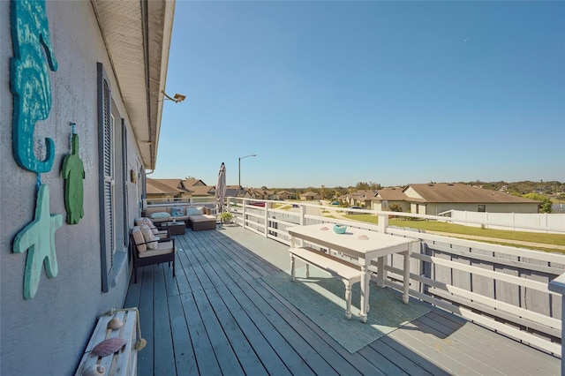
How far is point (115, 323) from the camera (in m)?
1.757
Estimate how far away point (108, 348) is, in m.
1.455
